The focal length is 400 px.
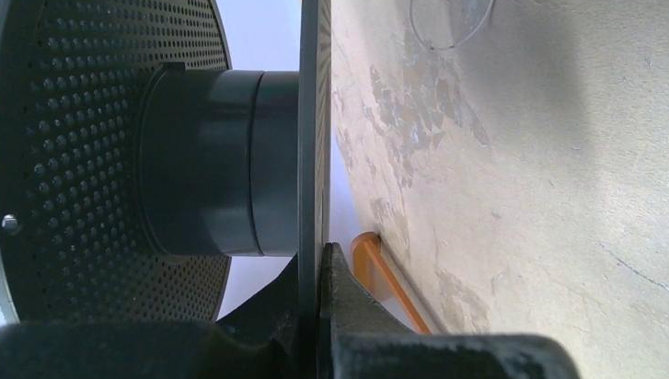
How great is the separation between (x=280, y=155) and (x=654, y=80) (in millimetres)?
152

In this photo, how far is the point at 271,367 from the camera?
0.048 m

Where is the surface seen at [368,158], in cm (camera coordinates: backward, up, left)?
(-47.9, 3.7, -4.2)

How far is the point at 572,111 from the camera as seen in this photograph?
19.4cm

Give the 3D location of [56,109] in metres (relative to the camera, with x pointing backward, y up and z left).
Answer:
(-0.095, 0.019, 0.066)

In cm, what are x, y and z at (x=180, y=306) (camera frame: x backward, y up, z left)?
(-15.3, -4.5, 5.9)

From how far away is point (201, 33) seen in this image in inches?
6.87

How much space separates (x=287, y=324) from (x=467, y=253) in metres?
0.291

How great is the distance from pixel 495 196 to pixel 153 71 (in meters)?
0.228

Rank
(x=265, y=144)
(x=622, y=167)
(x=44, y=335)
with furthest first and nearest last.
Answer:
(x=622, y=167) > (x=265, y=144) > (x=44, y=335)

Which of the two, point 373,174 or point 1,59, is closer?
point 1,59

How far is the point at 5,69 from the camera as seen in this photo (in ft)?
0.267

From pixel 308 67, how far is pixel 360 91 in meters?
0.365

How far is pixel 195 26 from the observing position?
6.64 inches

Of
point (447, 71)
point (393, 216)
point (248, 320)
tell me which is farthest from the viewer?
point (393, 216)

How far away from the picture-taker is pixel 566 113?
0.197 meters

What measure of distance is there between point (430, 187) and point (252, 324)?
304mm

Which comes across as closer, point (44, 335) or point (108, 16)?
point (44, 335)

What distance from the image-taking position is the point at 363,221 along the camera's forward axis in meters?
0.586

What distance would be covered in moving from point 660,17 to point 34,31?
201mm

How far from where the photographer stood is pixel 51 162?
0.093 metres

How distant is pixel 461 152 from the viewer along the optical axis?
0.296 meters

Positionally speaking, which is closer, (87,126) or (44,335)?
(44,335)
